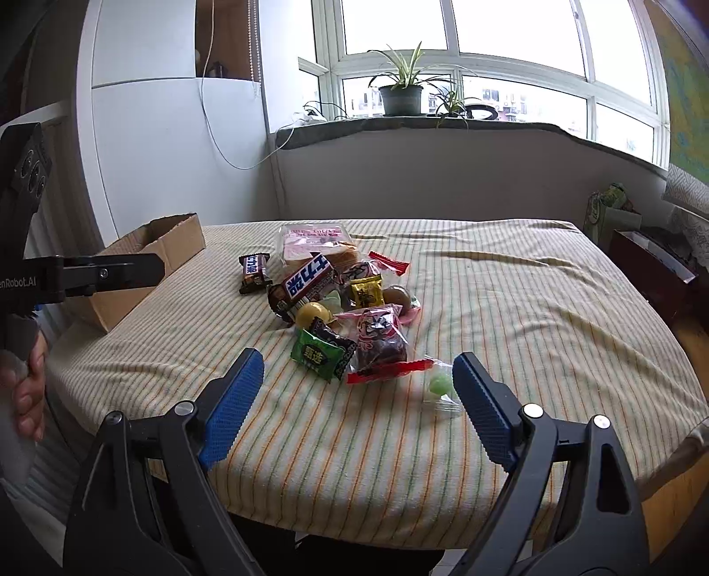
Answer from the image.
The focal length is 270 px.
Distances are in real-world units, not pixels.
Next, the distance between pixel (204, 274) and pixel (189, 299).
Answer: 6.9cm.
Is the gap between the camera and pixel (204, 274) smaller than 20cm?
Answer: No.
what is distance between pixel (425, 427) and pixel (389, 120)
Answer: 78.8cm.
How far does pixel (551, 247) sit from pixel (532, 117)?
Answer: 140.4cm.
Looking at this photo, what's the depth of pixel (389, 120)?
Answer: 69.8cm.
